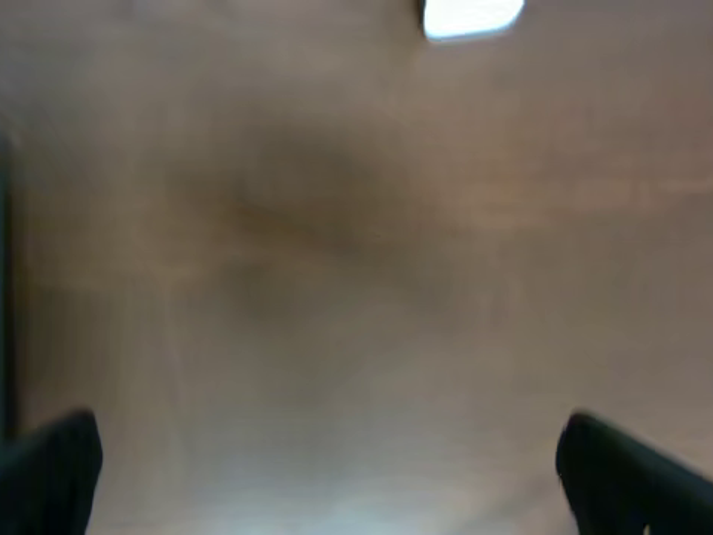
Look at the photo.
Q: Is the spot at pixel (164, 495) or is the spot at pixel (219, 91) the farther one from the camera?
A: The spot at pixel (219, 91).
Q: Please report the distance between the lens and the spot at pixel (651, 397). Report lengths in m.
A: 0.352 m.
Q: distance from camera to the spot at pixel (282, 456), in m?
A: 0.319 m.
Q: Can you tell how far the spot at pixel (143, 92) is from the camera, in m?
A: 0.391 m.
